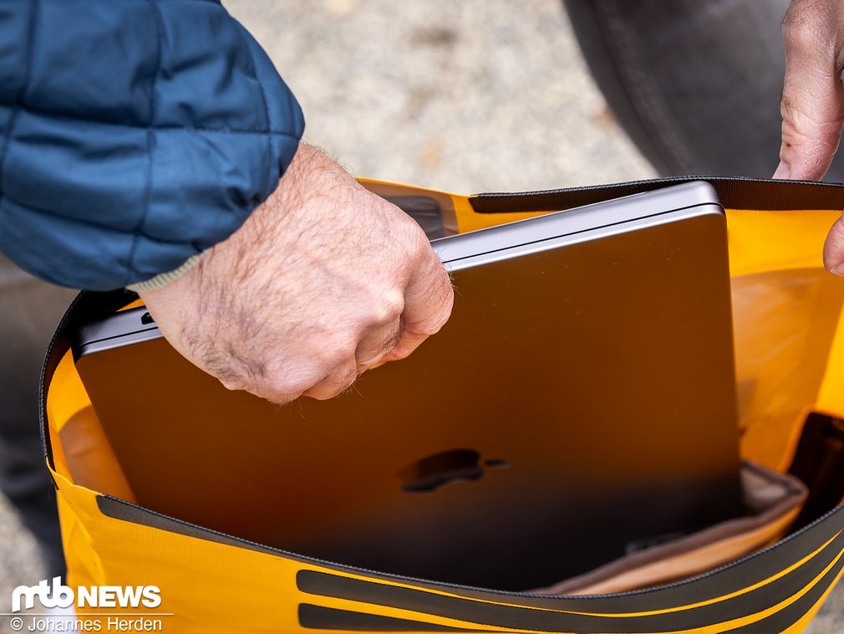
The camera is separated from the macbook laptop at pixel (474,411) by 0.521 m.
